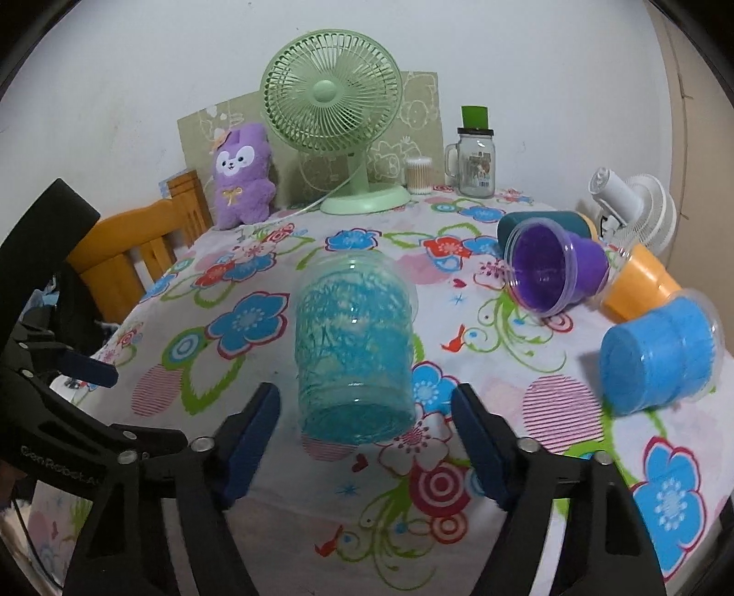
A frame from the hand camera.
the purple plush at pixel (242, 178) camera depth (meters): 0.46
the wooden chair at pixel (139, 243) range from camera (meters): 0.55
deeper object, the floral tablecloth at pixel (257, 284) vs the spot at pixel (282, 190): spot at pixel (282, 190)
